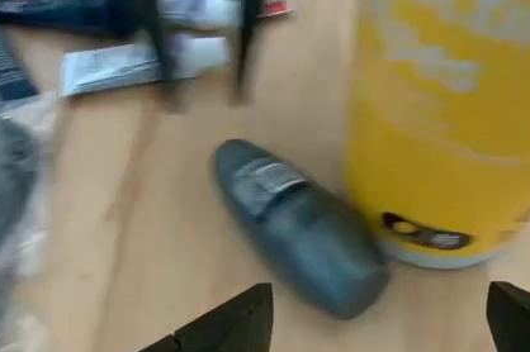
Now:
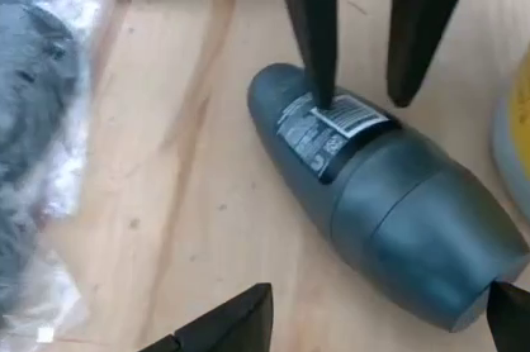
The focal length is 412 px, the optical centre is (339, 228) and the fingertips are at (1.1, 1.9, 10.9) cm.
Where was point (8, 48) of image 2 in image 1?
out of view
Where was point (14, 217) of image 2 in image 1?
out of view
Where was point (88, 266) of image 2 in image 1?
[49, 313]
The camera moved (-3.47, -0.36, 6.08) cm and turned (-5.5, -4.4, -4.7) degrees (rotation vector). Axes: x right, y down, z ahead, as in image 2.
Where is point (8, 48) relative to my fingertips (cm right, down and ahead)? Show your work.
Match in image 1: out of view, so can't triangulate
Depth ≈ 16.6 cm
Right of the camera ≈ -13.5 cm
Down from the camera ≈ -7.3 cm
Offset = (right, down, depth) − fingertips = (-13.5, -7.3, 16.6) − (1.1, 1.9, 10.9) = (-14.6, -9.2, 5.7) cm
Is that point where the fingertips would close? no
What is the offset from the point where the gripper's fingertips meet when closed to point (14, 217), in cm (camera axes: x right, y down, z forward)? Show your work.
Match in image 1: out of view, so can't triangulate
Depth ≈ 14.4 cm
Right of the camera = (x − centre x) × depth / focal length = (14 − 339) × 14.4 / 412 = -11.4 cm
Down from the camera = (y − centre y) × depth / focal length = (217 − 228) × 14.4 / 412 = -0.4 cm
Offset = (right, down, depth) − fingertips = (-11.4, -0.4, 14.4) − (1.1, 1.9, 10.9) = (-12.5, -2.3, 3.5) cm
Is that point where the fingertips would close? no
